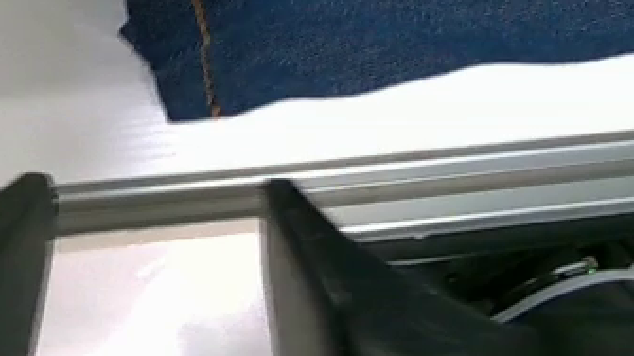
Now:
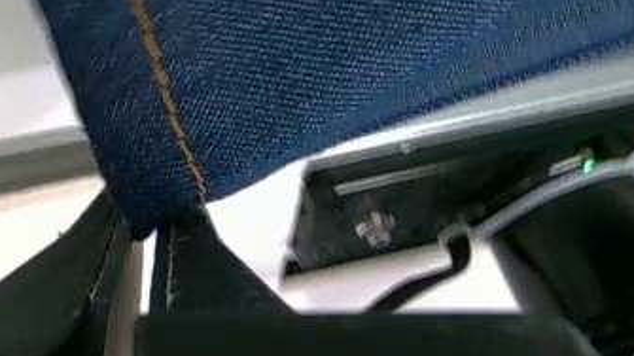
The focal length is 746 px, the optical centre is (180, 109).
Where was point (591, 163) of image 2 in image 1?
[594, 270]
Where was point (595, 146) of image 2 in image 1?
[599, 255]
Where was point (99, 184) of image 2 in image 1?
[135, 241]
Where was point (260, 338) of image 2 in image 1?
on the gripper
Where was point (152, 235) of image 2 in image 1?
on the gripper
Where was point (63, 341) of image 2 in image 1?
on the gripper
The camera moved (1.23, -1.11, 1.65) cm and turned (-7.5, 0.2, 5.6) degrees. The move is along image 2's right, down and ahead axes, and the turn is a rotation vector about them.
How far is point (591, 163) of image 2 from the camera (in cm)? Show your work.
Same point in image 1: (594, 270)
Lens distortion: small
With the camera's turn undone = (594, 270) rotated by (7.5, -0.2, -5.6) degrees = (593, 130)
Disparity in y = 130 - 163 = -33 px
Pixels from centre = 130 - 109 = 21 px
Depth = (focal length * move down - pixels from centre * move ahead) / disparity = (746 * (-1.11) - 21 * 1.65) / (-33) = (-828.06 - 34.65) / (-33) = -862.71 / (-33) = 26.1 cm
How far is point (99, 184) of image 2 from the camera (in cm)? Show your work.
Same point in image 1: (135, 241)
Lens distortion: small
With the camera's turn undone = (135, 241) rotated by (7.5, -0.2, -5.6) degrees = (141, 146)
Disparity in x = 141 - 99 = 42 px
Pixels from centre = 141 - 180 = -39 px
Depth = (focal length * move right - pixels from centre * move ahead) / disparity = (746 * 1.23 - (-39) * 1.65) / 42 = (917.58 - (-64.35)) / 42 = 981.93 / 42 = 23.4 cm
